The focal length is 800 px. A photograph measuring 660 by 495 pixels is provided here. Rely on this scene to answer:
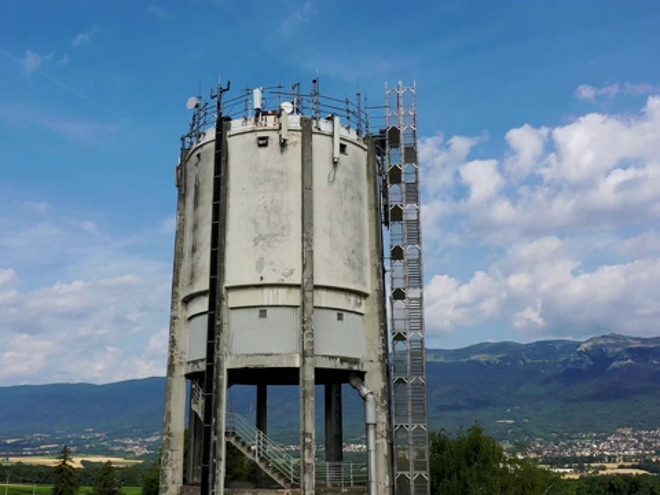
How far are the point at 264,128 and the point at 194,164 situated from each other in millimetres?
3810

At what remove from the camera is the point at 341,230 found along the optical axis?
30819mm

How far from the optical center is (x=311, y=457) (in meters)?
28.1

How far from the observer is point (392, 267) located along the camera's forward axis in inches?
1353

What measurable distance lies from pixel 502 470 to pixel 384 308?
43.8 feet

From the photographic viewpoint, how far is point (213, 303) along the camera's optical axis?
2963cm

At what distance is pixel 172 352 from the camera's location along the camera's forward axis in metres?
32.8

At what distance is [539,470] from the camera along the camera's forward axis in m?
41.1

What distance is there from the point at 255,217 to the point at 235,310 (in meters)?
3.53

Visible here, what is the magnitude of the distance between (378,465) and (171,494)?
27.7ft

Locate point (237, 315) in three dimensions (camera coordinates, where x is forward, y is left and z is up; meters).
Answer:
(29.73, 3.45, -2.53)

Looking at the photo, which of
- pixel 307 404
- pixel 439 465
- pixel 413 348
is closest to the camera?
pixel 307 404

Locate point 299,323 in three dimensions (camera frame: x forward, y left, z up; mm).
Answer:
(29309, 1131, -2790)

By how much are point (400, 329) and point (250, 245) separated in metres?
7.84

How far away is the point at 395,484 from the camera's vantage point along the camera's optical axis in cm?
3189

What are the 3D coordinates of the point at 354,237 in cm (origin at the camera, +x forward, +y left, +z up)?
(3144, -94, 40)

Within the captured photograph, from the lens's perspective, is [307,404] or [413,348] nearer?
[307,404]

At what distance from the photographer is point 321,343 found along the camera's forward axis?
2969cm

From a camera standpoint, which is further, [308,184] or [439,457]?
[439,457]

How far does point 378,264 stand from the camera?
3234 centimetres

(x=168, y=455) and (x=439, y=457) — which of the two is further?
(x=439, y=457)

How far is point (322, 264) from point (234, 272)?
3287mm

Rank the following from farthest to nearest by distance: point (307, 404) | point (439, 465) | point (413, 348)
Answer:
point (439, 465) → point (413, 348) → point (307, 404)
